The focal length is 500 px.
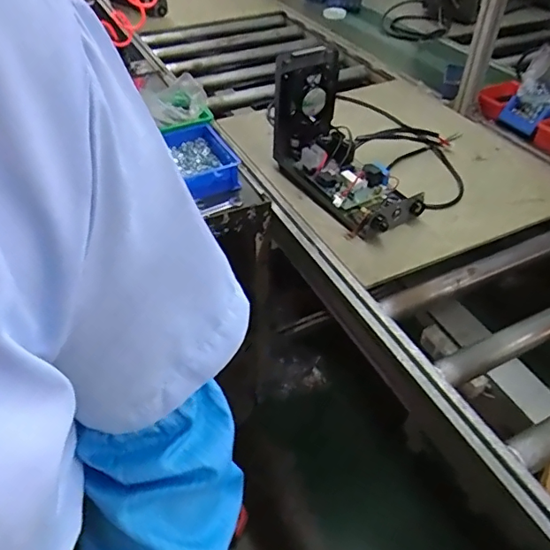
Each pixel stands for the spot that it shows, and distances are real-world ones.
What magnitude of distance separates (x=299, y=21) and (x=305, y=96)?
1.19 m

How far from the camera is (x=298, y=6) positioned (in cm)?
216.7

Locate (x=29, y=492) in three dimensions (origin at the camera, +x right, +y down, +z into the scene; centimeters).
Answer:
(-8.3, 7.4, 17.0)

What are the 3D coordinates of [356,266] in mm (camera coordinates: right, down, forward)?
(150, -15, 912)

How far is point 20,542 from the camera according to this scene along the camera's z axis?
17.3 centimetres

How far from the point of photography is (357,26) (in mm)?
2012

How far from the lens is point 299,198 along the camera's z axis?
1082 millimetres

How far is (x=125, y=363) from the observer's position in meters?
0.27

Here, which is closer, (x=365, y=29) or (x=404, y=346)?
(x=404, y=346)

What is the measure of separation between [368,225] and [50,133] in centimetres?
84.9

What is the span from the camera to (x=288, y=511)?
132.9 centimetres

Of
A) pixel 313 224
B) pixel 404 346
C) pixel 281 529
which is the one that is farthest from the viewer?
pixel 281 529

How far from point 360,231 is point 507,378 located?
0.42m

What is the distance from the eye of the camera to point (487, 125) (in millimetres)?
1306

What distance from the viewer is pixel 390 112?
1.36 m

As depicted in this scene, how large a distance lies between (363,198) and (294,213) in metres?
0.15

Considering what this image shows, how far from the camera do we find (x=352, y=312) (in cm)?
85.7

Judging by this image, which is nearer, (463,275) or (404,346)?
(404,346)

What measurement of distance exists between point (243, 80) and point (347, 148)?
28.58 inches

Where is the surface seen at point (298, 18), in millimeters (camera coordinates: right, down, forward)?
(99, -1081, 2097)

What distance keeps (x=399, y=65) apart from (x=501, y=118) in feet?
2.06

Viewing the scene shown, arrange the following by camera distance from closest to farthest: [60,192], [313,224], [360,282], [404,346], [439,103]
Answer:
[60,192] < [404,346] < [360,282] < [313,224] < [439,103]

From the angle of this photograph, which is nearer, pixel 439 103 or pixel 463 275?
pixel 463 275
